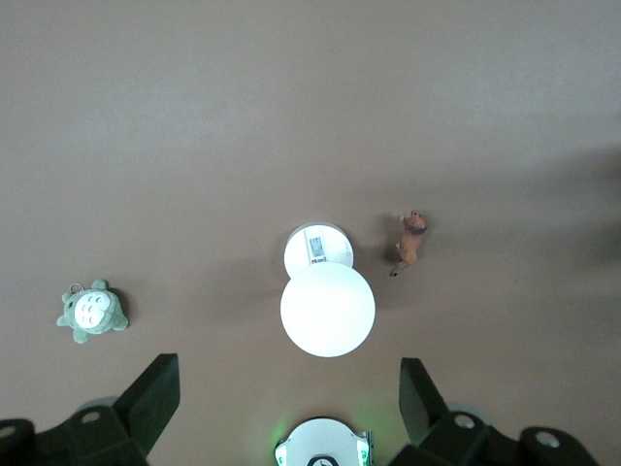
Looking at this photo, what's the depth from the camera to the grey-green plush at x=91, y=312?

0.624 metres.

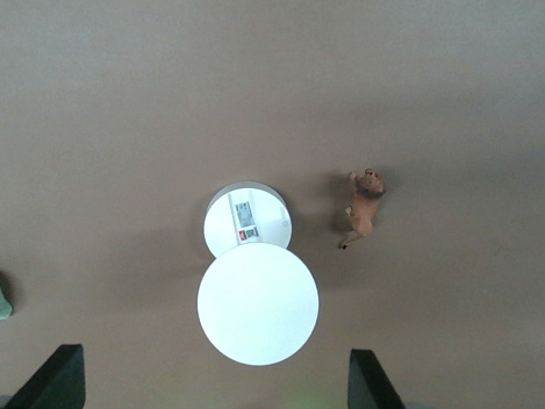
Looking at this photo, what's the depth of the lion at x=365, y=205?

0.582 metres.

